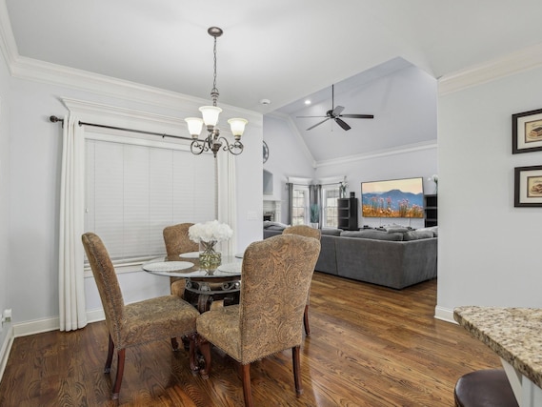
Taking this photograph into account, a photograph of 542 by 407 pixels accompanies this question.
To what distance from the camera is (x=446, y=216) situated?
10.8 feet

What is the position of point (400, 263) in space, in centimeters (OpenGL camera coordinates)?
(176, -82, -427)

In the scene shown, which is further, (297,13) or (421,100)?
(421,100)

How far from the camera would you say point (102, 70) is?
311cm

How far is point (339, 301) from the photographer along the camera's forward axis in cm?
388

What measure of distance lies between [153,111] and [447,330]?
12.7ft

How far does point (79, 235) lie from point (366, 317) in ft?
9.97

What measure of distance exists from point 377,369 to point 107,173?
10.3 ft

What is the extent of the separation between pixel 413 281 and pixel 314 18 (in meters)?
3.77

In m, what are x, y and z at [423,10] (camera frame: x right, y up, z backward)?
(1.12, 1.42, -2.31)

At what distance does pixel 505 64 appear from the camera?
9.31ft

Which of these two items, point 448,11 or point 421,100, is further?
point 421,100

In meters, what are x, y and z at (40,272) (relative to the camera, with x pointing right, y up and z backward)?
(-2.21, -0.66, -2.95)

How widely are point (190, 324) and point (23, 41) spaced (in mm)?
2709

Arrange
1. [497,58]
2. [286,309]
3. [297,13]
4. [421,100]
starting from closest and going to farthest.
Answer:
[286,309]
[297,13]
[497,58]
[421,100]

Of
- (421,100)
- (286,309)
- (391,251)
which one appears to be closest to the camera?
(286,309)

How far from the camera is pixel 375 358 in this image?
2420 millimetres

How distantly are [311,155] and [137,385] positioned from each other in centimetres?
880

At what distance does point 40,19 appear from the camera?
231 cm

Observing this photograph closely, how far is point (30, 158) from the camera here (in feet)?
9.57

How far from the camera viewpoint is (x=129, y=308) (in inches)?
88.9

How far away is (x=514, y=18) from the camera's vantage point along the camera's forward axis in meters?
2.39

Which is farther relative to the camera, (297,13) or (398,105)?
(398,105)
